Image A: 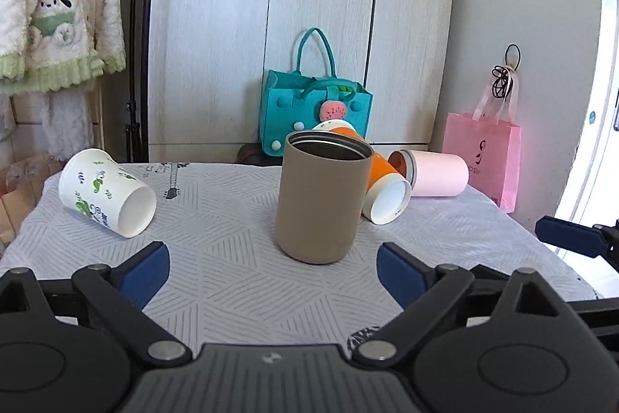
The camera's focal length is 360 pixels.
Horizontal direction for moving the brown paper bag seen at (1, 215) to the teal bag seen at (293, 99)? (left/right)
right

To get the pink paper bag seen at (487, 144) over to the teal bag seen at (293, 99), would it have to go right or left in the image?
left

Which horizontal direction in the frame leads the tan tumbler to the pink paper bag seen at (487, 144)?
right

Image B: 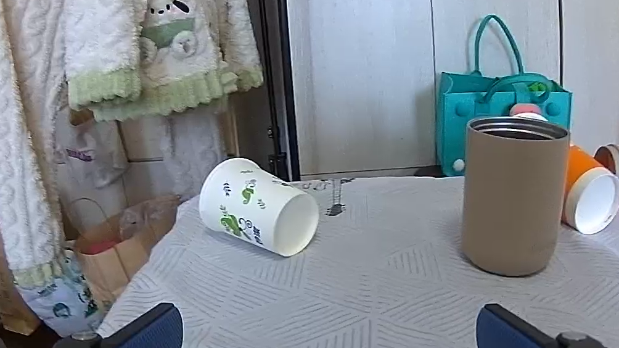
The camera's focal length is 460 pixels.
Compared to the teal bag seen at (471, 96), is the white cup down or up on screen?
down

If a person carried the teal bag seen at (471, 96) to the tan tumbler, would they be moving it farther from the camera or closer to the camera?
closer

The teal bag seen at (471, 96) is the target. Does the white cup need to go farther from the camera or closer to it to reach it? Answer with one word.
farther

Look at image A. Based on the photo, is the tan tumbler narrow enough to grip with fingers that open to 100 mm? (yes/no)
yes

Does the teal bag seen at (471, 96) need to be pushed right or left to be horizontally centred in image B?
left

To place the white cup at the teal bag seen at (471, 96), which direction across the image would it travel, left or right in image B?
right

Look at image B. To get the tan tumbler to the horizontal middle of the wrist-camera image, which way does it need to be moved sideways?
left

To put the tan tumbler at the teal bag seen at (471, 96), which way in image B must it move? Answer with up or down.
up

